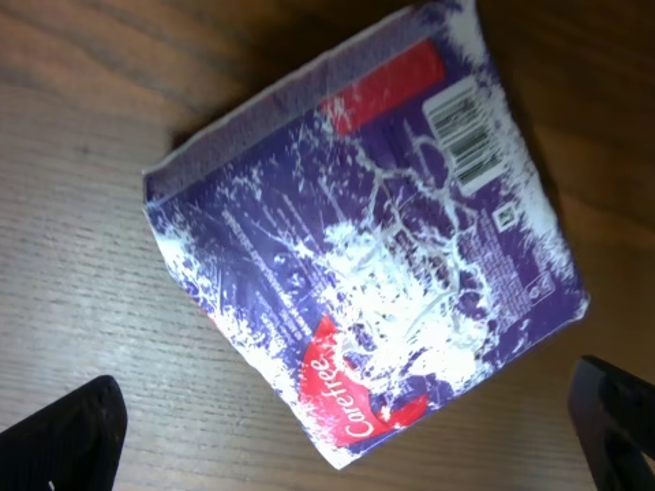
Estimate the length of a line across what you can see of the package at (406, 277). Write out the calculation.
Real size ≈ 12.7 cm
Edge pixels: (285, 78), (473, 386)
Size in pixels = √((473 - 285)² + (386 - 78)²) = 361 px
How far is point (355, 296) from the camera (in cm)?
14.1
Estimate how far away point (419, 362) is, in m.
0.154
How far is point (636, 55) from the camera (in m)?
0.195
